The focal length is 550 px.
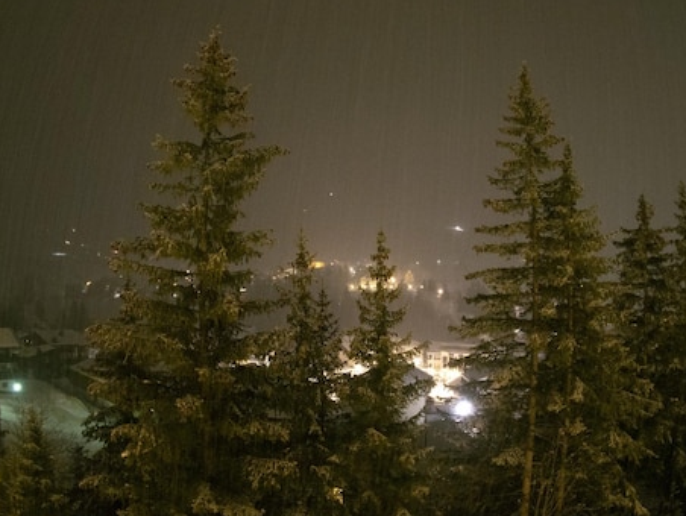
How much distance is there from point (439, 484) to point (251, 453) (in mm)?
6418

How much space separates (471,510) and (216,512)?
8391 mm

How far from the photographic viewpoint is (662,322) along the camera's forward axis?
18576 millimetres

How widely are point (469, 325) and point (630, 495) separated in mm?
5480

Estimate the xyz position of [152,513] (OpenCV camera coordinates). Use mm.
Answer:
(-3812, 5102, 11077)

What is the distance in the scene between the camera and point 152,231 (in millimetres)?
10642

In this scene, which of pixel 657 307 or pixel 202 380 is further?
pixel 657 307

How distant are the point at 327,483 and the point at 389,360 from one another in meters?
3.24

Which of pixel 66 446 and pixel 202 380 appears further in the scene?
pixel 66 446

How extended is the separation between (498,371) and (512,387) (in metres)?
0.74

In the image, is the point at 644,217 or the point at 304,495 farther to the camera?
the point at 644,217

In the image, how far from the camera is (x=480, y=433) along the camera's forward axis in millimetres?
15858

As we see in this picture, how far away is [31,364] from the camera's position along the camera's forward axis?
53393 millimetres

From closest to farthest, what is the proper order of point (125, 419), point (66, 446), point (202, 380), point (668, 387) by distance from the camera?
point (202, 380) < point (125, 419) < point (668, 387) < point (66, 446)

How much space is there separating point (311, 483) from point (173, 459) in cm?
428

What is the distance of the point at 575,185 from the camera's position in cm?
1362

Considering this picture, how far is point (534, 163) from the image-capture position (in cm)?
1362

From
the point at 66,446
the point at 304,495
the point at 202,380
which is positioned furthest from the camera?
the point at 66,446

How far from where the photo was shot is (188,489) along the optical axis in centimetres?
1100

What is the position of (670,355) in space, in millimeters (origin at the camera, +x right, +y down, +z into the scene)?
(10943, 3272, 18925)

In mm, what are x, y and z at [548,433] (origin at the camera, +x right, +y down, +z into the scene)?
(5326, 4546, 14628)

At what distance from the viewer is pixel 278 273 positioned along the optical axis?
1387 cm

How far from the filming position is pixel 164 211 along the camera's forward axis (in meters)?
10.7
